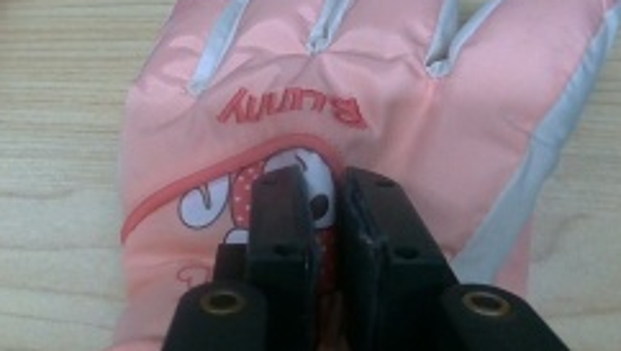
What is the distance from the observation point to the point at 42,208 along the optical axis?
146mm

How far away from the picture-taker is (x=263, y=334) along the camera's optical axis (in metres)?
0.064

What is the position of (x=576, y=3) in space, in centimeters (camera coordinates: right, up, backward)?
(6.0, 3.9, -13.2)

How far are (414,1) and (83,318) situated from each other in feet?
0.361

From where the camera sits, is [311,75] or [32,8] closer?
[311,75]

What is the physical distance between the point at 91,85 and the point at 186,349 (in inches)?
4.98

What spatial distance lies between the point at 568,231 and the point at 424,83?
0.200ft

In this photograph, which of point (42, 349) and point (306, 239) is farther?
point (42, 349)

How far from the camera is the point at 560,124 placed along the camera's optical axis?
12.1 cm

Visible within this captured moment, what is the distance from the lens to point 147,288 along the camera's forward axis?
11.3cm

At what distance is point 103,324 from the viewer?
0.132 metres

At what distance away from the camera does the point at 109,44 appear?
17.4 cm

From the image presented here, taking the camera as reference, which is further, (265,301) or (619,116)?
(619,116)

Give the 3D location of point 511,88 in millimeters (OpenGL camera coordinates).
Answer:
(41, 18, -120)

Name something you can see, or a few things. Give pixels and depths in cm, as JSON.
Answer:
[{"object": "pink glove", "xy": [378, 103], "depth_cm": 11.9}]

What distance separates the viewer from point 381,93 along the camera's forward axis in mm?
119

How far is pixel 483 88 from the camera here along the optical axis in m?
0.120

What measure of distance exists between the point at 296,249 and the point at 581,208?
4.08 inches
